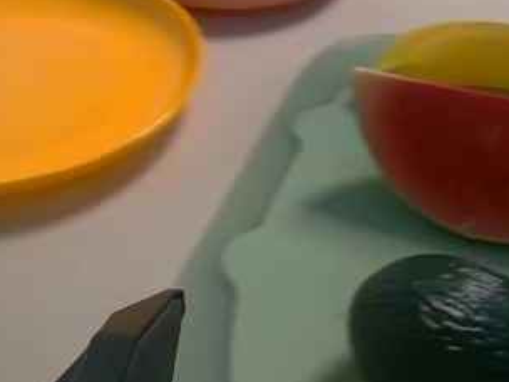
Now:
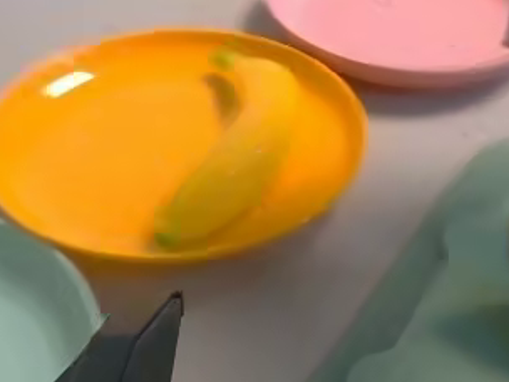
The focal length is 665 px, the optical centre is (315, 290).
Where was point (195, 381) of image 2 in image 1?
[71, 288]
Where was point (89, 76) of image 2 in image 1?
out of view
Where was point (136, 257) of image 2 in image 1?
out of view
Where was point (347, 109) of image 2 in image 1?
[183, 26]
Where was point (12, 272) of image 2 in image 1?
out of view
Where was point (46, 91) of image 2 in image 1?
out of view
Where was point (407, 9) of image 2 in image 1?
out of view
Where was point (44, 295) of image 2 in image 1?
out of view
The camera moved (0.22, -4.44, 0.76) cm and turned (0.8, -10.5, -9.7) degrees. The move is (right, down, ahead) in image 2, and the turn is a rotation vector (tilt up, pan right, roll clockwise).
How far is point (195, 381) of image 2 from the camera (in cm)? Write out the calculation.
In image 1: (71, 288)
Lens distortion: small
Corrected for the turn = (71, 288) rotated by (-0.8, 10.5, 9.7) degrees = (204, 268)
Parallax in y = 268 - 381 = -113 px
Pixels from centre = 268 - 290 = -22 px
Depth = (focal length * move down - pixels from centre * move ahead) / parallax = (665 * (-4.44) - (-22) * 0.76) / (-113) = (-2952.6 - (-16.72)) / (-113) = -2935.88 / (-113) = 26.0 cm
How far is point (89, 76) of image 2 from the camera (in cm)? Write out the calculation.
In image 1: out of view, so can't triangulate
Depth by eye: about 38.3 cm
